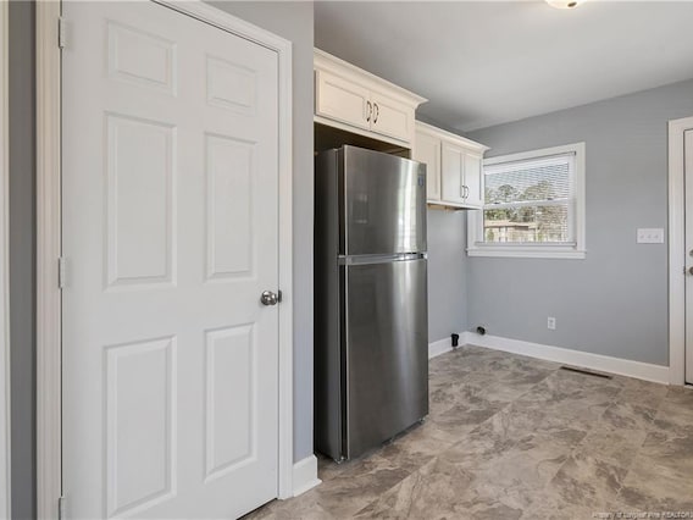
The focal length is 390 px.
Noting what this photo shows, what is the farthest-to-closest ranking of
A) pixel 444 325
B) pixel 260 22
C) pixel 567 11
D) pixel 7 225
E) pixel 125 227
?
pixel 444 325, pixel 567 11, pixel 260 22, pixel 125 227, pixel 7 225

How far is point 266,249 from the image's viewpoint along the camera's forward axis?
1724mm

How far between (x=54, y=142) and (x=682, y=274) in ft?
13.8

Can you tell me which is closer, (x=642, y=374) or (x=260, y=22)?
(x=260, y=22)

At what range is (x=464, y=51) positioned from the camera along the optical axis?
267 centimetres

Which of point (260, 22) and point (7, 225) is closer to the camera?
point (7, 225)

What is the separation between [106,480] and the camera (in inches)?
51.0

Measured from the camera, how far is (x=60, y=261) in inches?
46.4

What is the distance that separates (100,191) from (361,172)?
123 cm

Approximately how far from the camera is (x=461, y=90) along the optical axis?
3376 mm

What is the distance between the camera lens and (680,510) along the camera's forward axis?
5.76ft

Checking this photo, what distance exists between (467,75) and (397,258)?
1.73m

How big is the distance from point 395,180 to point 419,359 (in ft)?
3.71

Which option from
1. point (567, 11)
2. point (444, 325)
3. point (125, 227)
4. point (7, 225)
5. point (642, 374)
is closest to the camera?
point (7, 225)

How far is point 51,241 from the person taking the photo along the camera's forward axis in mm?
1161

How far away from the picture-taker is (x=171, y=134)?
4.66ft

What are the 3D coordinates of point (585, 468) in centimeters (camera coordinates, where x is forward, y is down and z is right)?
(207, 108, 124)

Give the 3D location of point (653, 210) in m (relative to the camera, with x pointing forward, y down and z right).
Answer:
(3.38, -0.42, 2.58)

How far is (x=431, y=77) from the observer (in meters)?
3.10

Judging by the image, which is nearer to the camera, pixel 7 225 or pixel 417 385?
pixel 7 225

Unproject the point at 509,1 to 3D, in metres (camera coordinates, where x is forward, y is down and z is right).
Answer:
(2.13, -1.39, 0.87)

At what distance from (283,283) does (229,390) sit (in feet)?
1.67

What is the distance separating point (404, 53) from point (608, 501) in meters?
2.77
